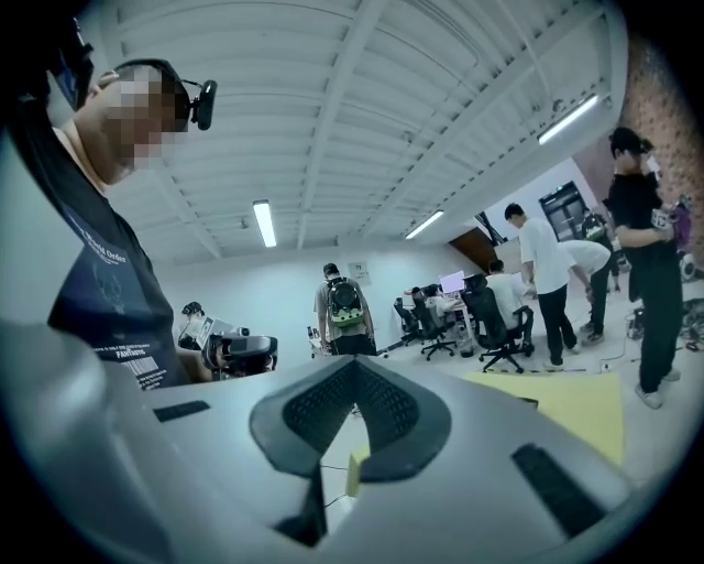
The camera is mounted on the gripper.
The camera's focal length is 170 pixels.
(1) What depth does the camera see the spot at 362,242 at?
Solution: Approximately 4.16 m
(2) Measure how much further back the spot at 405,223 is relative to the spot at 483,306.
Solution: Approximately 2.60 m
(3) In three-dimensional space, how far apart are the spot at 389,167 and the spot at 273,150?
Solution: Approximately 1.59 m
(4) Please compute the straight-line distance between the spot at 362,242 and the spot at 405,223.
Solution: Approximately 1.24 m
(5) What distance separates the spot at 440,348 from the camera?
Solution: Approximately 2.75 m
